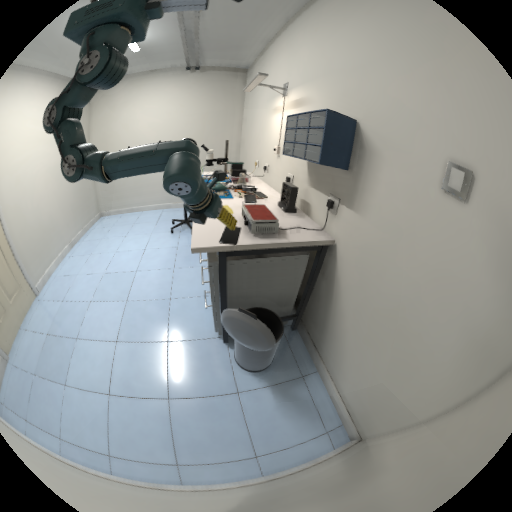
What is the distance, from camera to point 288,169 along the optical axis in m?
1.25

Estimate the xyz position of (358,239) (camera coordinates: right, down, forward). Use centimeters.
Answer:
(42.6, -6.9, 69.8)

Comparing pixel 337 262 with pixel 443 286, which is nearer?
pixel 443 286

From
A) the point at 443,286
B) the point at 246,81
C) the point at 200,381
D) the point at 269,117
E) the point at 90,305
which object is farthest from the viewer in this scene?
the point at 246,81

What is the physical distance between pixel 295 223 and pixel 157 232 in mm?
2019

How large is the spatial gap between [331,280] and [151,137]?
10.330 feet

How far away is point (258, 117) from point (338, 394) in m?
2.58

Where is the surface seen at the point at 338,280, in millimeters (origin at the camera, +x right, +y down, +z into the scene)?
(400, 119, 845)

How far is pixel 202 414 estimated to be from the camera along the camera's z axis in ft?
2.36

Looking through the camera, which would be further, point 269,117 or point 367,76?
point 269,117

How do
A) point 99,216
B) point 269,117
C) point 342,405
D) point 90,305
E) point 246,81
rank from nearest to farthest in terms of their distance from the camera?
1. point 342,405
2. point 90,305
3. point 269,117
4. point 246,81
5. point 99,216

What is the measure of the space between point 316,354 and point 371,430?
0.60m

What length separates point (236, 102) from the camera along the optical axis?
2.27 m

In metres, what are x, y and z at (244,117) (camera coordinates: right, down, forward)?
(-0.178, -2.143, 2.350)

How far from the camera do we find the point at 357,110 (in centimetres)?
54.0

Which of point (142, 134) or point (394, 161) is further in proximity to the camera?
point (142, 134)

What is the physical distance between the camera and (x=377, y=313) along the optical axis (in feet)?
1.97

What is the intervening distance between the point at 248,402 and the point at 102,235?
2.79 meters

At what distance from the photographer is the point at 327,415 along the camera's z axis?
73.8 centimetres

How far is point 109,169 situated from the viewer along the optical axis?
0.29 meters

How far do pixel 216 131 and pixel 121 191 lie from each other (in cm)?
191.4

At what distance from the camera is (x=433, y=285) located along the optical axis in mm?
374

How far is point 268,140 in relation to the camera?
1.55 metres
